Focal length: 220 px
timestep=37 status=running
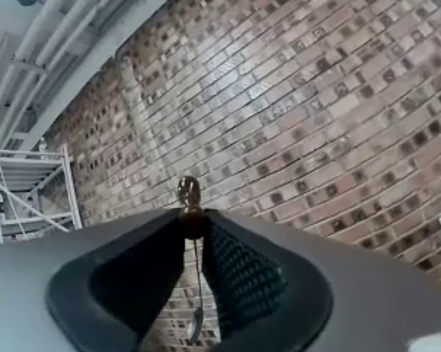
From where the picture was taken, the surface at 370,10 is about 62 cm away.
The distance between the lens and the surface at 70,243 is 7 cm.
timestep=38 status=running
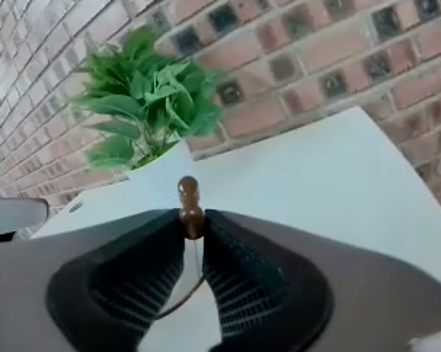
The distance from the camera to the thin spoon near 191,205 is 11 cm.
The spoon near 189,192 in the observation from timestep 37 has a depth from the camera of 12 cm.
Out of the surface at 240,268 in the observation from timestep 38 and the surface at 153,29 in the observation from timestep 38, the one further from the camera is the surface at 153,29 in the observation from timestep 38.
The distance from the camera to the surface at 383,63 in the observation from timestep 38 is 28 cm.
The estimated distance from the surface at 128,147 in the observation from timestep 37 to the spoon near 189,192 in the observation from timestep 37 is 127 cm.
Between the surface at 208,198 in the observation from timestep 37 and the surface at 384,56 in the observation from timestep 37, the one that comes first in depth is the surface at 384,56 in the observation from timestep 37.
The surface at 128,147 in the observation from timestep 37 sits 125 cm from the camera.
